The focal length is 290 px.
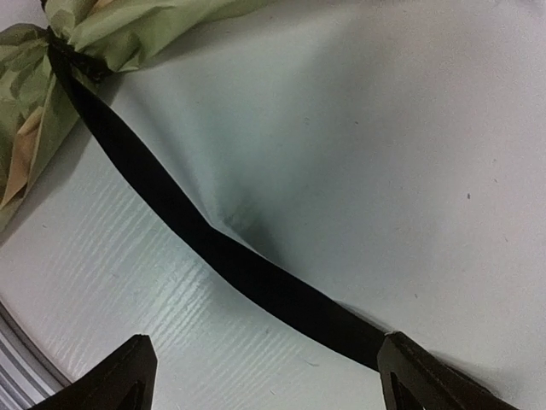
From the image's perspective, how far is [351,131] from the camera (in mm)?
149

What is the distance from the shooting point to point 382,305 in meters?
0.154

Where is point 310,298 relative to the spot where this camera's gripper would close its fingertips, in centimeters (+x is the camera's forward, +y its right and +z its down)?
(6.0, 2.1, -0.1)

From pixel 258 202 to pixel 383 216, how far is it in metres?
0.068

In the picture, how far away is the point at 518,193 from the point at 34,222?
326 millimetres

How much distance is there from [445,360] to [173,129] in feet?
0.744

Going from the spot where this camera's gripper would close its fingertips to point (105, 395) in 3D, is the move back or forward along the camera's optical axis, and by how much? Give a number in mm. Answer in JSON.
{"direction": "back", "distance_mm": 33}

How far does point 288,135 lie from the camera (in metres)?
0.149

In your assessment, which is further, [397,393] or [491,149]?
[491,149]

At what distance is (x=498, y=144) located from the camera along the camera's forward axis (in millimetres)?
147

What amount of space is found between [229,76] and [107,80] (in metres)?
0.075

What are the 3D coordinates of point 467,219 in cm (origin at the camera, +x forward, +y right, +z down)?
(15.0, 12.2, 0.9)

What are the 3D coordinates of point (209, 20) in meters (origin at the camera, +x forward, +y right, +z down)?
(0.144, -0.033, -0.106)

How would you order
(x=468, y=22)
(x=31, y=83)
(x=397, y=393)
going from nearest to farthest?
(x=397, y=393) < (x=31, y=83) < (x=468, y=22)

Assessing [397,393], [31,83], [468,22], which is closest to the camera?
[397,393]

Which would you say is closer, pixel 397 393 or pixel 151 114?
pixel 397 393

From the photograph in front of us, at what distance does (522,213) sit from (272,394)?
20.7 centimetres

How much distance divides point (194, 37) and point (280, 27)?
1.92 inches

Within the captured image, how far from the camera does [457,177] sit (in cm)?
14.9

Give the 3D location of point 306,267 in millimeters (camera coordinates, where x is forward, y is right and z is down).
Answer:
(153, 21, 33)

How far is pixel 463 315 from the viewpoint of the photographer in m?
0.154

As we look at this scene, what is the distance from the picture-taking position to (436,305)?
0.504 ft

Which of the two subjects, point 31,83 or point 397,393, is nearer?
point 397,393

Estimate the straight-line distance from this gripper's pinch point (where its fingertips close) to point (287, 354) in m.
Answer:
0.073

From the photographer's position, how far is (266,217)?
152 mm

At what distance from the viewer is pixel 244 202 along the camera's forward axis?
0.497 ft

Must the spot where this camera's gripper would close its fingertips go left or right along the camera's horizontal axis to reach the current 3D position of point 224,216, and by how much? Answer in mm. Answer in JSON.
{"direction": "left", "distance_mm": 24}
